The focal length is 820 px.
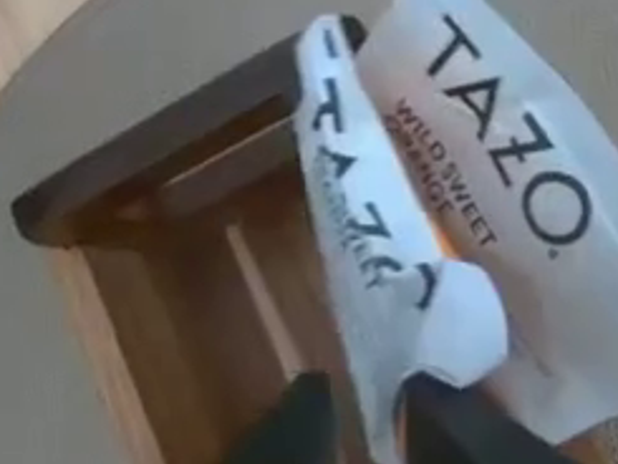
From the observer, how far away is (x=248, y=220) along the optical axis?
0.622ft

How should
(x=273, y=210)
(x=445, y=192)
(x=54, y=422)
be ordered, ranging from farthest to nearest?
1. (x=54, y=422)
2. (x=273, y=210)
3. (x=445, y=192)

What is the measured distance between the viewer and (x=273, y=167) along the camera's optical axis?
0.542ft

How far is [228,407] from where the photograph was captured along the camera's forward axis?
17.3 cm

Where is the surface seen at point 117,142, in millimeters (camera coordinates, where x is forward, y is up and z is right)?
(138, 15, -32)

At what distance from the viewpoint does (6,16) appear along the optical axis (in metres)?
0.236

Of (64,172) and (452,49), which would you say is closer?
(452,49)

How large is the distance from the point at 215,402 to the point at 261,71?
73 mm

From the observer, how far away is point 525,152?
11.0 centimetres

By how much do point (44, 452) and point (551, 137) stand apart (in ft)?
0.538

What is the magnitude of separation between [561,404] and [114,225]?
8.8 cm

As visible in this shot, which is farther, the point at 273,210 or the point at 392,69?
the point at 273,210

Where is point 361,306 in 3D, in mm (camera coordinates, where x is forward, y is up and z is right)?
(113, -10, 7)

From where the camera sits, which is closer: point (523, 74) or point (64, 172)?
point (523, 74)

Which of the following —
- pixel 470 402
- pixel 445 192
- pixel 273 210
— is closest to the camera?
pixel 470 402

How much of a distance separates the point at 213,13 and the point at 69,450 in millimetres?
120

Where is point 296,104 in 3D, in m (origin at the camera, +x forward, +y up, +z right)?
(0.133, 0.020, -0.002)

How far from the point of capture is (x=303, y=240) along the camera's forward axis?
18.7cm

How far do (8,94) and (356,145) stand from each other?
148mm

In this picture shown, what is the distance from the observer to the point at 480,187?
4.59 inches

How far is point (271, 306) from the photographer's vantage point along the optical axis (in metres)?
0.187

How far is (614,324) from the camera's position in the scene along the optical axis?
0.352 ft
